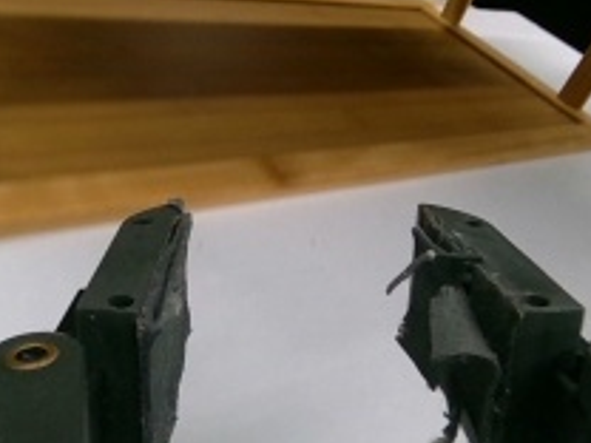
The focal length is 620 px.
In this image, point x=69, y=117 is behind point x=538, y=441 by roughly 19.6 centimetres.
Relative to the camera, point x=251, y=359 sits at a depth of 21.4 centimetres.
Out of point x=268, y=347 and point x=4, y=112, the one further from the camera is point x=4, y=112.
